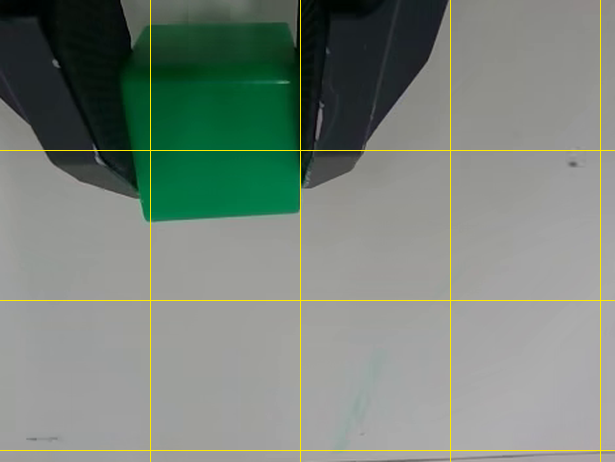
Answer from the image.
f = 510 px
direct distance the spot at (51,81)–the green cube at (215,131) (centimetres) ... 2.6
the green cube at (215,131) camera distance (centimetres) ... 7.9
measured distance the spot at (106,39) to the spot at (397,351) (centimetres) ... 12.1
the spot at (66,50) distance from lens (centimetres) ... 5.7
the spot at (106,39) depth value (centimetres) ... 6.9
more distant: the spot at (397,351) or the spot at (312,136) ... spot at (397,351)
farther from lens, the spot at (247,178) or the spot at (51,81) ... spot at (247,178)
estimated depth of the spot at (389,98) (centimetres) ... 6.8
